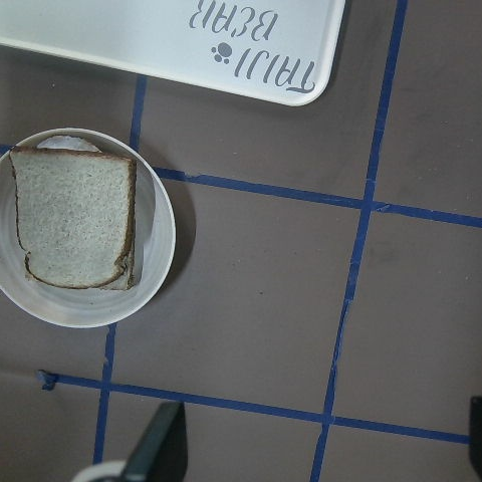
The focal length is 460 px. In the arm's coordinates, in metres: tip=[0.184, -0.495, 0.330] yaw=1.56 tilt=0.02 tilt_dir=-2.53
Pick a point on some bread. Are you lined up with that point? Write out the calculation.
Bread: pixel (74, 195)
Going straight down, the gripper lands at: (306, 271)
Gap right in the picture ≈ -0.222 m
Gap up in the picture ≈ 0.083 m
Picture right, in the arm's axes = (cos(yaw), sin(yaw)) = (cos(1.56), sin(1.56)) = (0.011, 1.000)
Picture up, in the arm's axes = (-sin(yaw), cos(yaw)) = (-1.000, 0.011)
Move = gap right · picture right + gap up · picture up = -0.222 · (0.011, 1.000) + 0.083 · (-1.000, 0.011) = (-0.085, -0.221) m
Target = tip + move = (0.184, -0.495) + (-0.085, -0.221) = (0.099, -0.716) m
Length of the move = √((-0.085)² + (-0.221)²) = 0.237 m
Lined up (within 0.02 m)? 0.237 ≥ 0.02, so no
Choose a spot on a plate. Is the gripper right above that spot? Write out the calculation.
Plate: pixel (77, 308)
Going straight down, the gripper lands at: (306, 271)
Gap right in the picture ≈ -0.245 m
Gap up in the picture ≈ -0.037 m
Picture right, in the arm's axes = (cos(yaw), sin(yaw)) = (cos(1.56), sin(1.56)) = (0.011, 1.000)
Picture up, in the arm's axes = (-sin(yaw), cos(yaw)) = (-1.000, 0.011)
Move = gap right · picture right + gap up · picture up = -0.245 · (0.011, 1.000) + (-0.037) · (-1.000, 0.011) = (0.034, -0.245) m
Target = tip + move = (0.184, -0.495) + (0.034, -0.245) = (0.218, -0.740) m
Length of the move = √(0.034² + (-0.245)²) = 0.247 m
Lined up (within 0.02 m)? 0.247 ≥ 0.02, so no
